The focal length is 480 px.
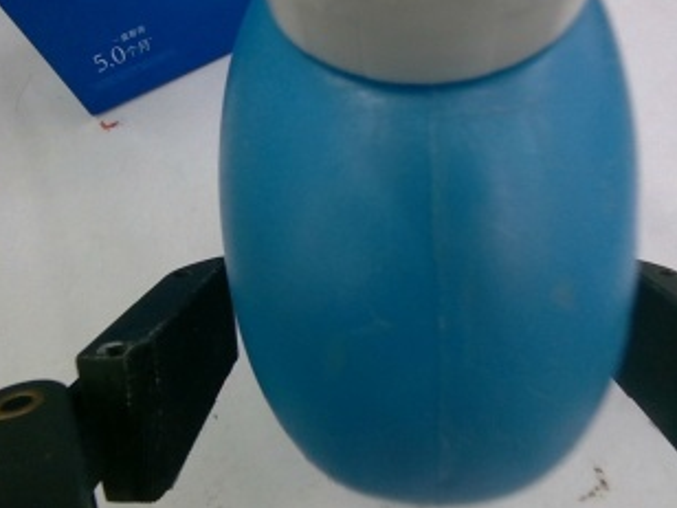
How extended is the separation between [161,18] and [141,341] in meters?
0.248

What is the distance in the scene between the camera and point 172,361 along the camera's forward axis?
0.076 m

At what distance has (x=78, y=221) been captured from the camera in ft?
0.849

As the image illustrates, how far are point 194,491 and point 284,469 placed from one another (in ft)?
0.120

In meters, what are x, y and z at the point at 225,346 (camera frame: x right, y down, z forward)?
(-0.022, 0.018, 0.094)

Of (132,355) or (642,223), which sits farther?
(642,223)

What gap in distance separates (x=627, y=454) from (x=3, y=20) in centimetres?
45.0

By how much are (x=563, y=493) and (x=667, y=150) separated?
177 mm

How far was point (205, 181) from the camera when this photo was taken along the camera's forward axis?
10.24 inches

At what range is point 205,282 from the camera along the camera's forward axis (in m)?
0.087

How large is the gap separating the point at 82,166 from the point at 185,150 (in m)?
0.059

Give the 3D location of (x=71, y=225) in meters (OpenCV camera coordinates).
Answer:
(-0.139, -0.015, 0.258)

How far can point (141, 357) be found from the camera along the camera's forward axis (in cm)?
7.0

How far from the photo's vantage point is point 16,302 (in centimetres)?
24.2

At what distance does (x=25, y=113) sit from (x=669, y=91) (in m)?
0.374

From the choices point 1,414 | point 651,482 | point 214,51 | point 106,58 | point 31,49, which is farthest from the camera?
point 31,49

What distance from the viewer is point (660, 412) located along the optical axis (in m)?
0.079

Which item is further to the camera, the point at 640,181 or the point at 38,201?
the point at 38,201

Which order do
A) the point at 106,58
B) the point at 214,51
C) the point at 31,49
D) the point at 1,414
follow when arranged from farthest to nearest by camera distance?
the point at 31,49 → the point at 214,51 → the point at 106,58 → the point at 1,414

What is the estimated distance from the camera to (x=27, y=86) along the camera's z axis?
1.020 ft

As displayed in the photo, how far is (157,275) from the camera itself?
238mm

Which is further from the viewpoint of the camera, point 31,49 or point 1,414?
point 31,49

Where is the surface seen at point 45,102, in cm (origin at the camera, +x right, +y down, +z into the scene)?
(-17.8, -9.2, 30.3)
